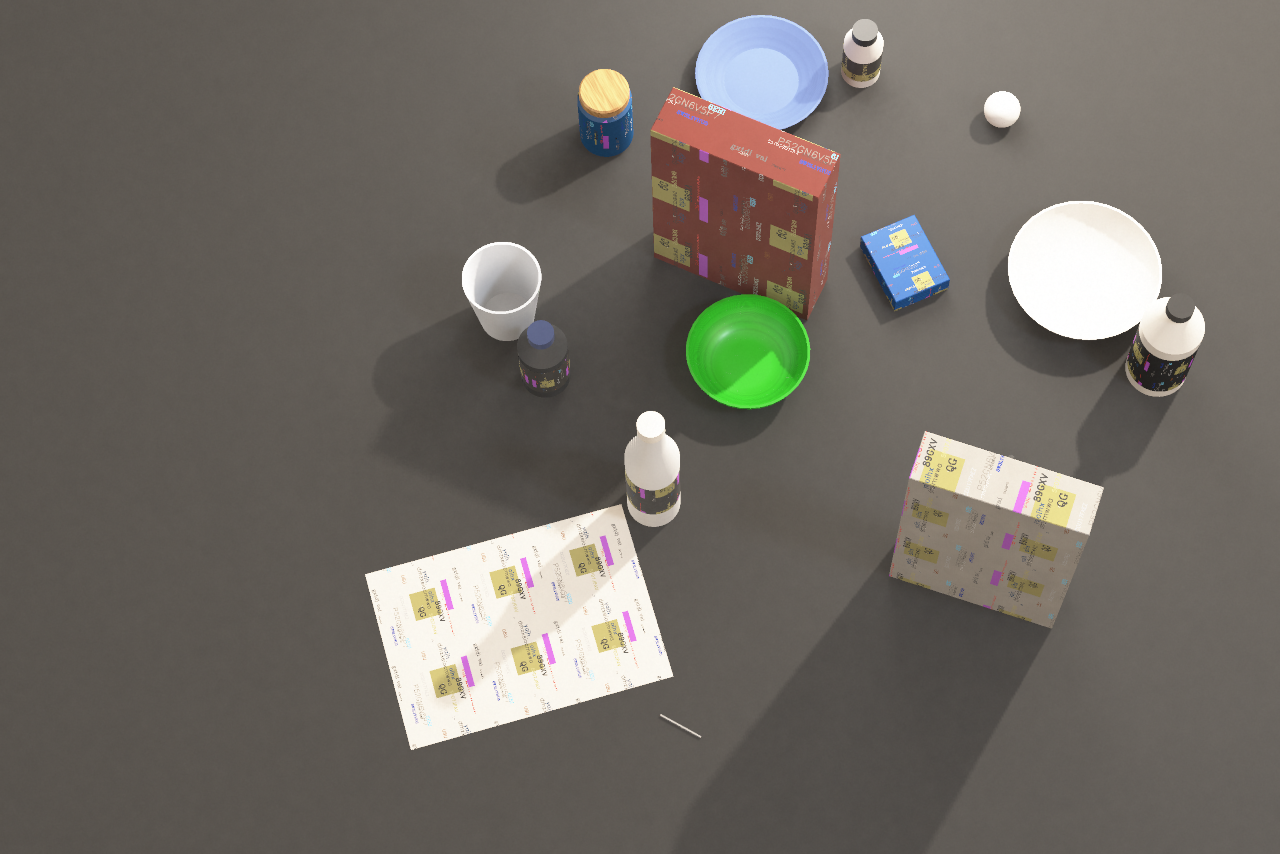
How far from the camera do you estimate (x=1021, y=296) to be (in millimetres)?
3101

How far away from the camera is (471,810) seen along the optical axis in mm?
2912

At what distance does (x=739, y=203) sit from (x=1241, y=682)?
757 millimetres

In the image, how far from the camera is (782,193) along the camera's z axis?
2.861 metres

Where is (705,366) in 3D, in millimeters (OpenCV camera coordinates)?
(75, -69, 3091)

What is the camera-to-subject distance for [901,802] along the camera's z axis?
2906mm

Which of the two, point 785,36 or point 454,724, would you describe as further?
point 785,36

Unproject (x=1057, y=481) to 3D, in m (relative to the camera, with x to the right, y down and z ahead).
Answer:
(0.420, 0.055, 2.717)

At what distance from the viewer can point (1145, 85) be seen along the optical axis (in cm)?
323.0

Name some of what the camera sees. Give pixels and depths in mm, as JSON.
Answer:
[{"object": "ball", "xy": [1002, 109], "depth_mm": 3176}, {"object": "bowl", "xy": [747, 351], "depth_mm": 3104}]

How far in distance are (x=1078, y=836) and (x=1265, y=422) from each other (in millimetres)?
533

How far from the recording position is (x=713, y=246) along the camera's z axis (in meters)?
3.056

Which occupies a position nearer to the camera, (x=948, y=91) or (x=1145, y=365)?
(x=1145, y=365)

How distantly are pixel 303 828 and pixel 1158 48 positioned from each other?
136.8 centimetres

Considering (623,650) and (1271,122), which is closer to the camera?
(623,650)

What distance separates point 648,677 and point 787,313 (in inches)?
17.78

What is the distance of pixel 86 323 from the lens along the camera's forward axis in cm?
313.7

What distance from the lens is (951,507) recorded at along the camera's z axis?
275.4 centimetres
